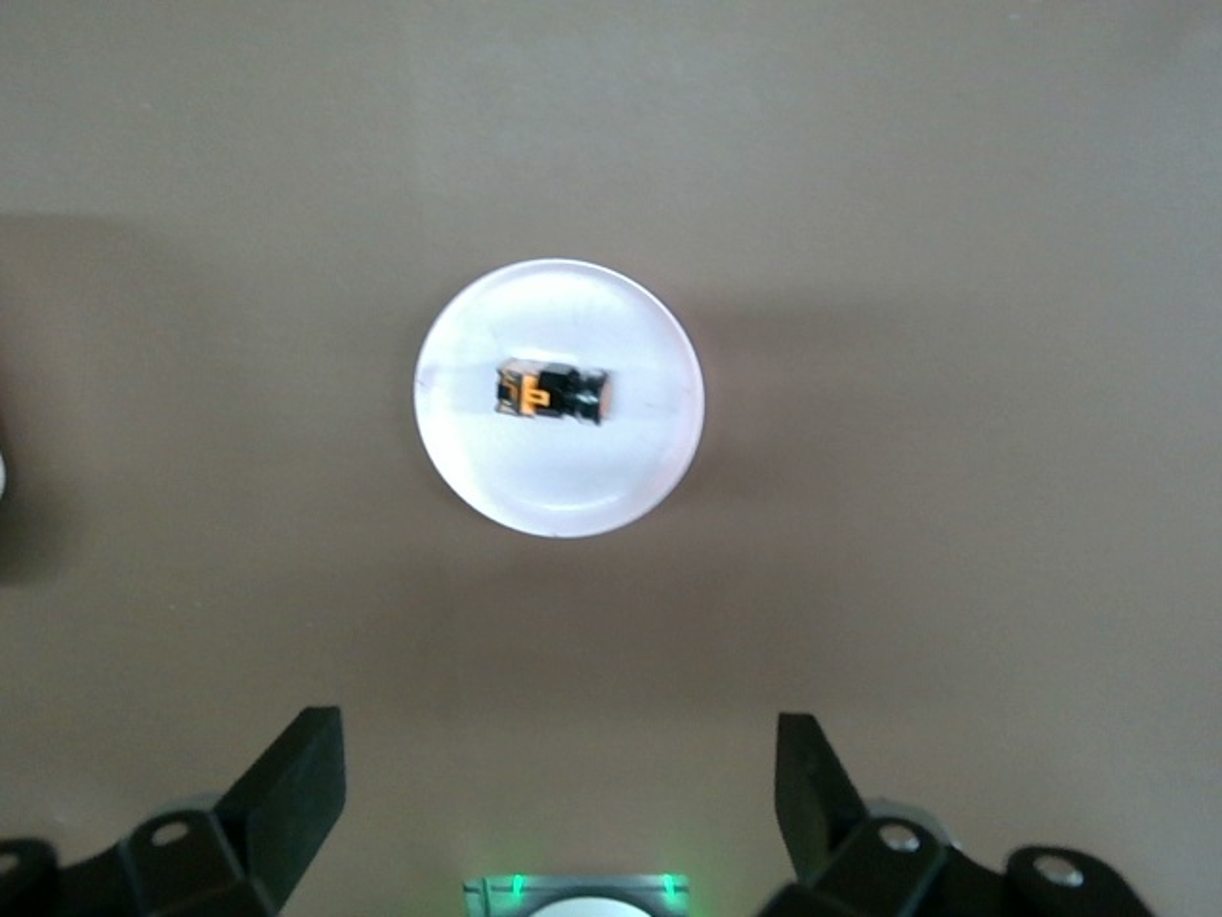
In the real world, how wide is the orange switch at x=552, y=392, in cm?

Looks like 3.3 cm.

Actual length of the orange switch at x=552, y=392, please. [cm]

It measures roughly 6.9 cm.

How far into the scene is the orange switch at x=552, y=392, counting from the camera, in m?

0.454 m.

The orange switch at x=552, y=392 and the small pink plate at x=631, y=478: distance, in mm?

Just about 91 mm.

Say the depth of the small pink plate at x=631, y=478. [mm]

Looks like 508 mm.

